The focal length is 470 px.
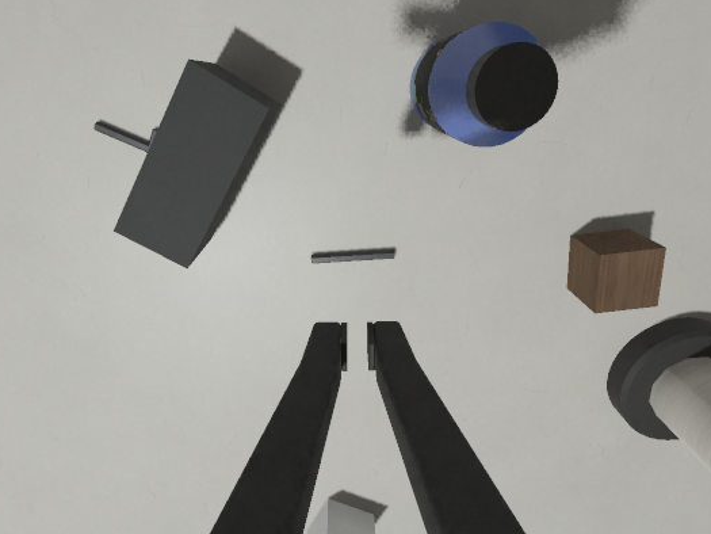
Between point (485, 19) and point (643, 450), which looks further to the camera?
point (643, 450)

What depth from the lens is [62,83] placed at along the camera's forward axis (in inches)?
10.05

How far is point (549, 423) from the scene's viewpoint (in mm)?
351

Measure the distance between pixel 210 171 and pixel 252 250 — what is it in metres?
0.076

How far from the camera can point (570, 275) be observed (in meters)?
0.303

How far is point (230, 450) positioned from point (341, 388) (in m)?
0.100

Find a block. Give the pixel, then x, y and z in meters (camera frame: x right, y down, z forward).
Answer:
(195, 161), at (-0.076, -0.050, 0.225)

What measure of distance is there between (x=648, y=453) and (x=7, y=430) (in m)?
0.479

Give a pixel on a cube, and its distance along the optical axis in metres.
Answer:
(615, 270), 0.267 metres

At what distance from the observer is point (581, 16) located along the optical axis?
0.253 metres

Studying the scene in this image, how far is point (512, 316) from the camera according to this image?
0.317 meters

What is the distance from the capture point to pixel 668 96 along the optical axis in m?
0.269

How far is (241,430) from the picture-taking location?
343mm

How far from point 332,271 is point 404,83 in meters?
0.119

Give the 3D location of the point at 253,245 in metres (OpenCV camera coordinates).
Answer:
(-0.063, -0.013, 0.292)

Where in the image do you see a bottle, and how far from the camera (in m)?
(484, 84), 0.170 m

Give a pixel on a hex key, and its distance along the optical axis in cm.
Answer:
(125, 136), 26.2 cm

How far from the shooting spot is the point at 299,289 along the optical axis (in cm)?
30.4

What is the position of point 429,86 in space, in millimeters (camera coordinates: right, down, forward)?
(32, -78, 205)
